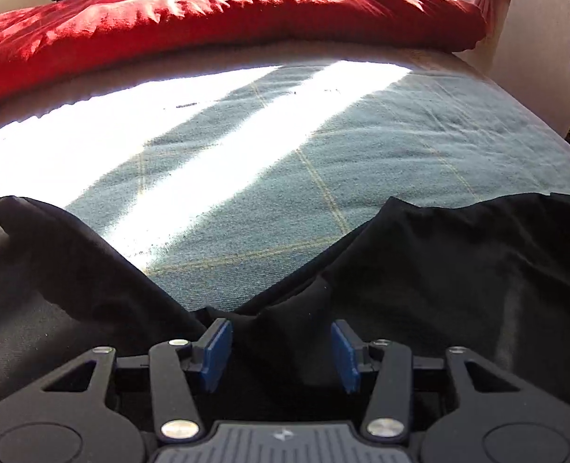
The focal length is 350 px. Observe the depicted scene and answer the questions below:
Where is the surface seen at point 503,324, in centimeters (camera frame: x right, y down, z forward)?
(16.6, 6.9, 22.1)

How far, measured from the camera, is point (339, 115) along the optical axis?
41.5 cm

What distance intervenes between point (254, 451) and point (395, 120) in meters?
0.441

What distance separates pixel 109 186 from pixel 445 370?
0.315 metres

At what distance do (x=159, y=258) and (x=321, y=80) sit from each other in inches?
14.89

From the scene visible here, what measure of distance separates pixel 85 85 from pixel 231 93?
0.853 ft

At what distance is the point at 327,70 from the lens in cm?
52.4

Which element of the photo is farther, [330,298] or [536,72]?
[536,72]

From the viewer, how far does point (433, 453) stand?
49 millimetres

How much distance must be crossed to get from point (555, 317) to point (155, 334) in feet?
1.005

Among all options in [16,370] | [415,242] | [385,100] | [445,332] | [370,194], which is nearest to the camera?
[16,370]

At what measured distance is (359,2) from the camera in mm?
607

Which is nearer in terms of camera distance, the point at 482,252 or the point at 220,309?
the point at 220,309

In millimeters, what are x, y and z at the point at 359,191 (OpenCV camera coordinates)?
(68, -36, 313)

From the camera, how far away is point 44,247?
0.236 meters

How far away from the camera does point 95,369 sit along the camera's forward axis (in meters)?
0.076

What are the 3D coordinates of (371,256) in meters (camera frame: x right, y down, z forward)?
(0.064, 0.018, 0.251)

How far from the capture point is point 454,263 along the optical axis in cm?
25.4

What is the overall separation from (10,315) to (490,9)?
7.427 feet

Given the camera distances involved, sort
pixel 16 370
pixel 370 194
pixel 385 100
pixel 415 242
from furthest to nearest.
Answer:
1. pixel 385 100
2. pixel 370 194
3. pixel 415 242
4. pixel 16 370

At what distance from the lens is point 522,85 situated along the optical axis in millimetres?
1351

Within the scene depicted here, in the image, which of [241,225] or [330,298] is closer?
[330,298]

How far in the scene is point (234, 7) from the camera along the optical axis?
52.7 centimetres
